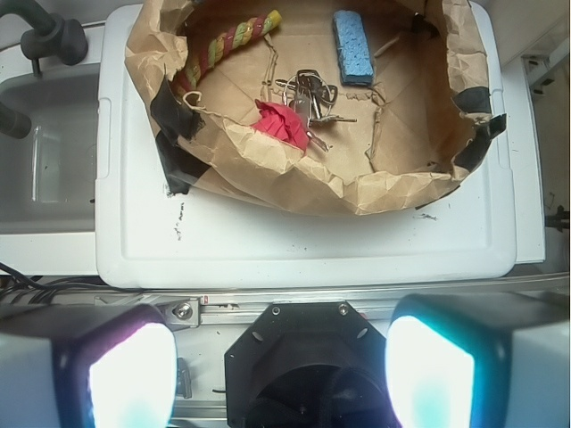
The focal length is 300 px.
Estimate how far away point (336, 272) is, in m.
0.281
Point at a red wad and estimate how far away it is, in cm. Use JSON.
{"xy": [284, 125], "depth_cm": 24.3}
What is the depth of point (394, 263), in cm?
28.0
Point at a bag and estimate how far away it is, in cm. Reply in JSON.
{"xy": [294, 183], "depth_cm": 19.5}
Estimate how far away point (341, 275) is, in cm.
28.0
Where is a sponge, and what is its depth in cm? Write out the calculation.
Pixel: (353, 46)
Edge pixels: (337, 51), (368, 46)
Size in pixels = sqrt((368 - 337)**2 + (51 - 46)**2) = 31 px
True size ~ 3.0 cm
Distance = focal length * true size / size in pixels = 300 * 3.0 / 31 = 29.0 cm
